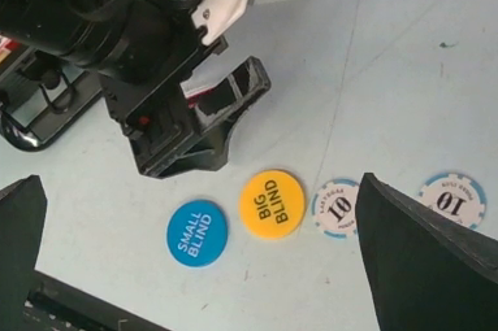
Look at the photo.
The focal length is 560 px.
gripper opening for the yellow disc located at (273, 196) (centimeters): 4.9
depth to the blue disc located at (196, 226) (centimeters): 42.9
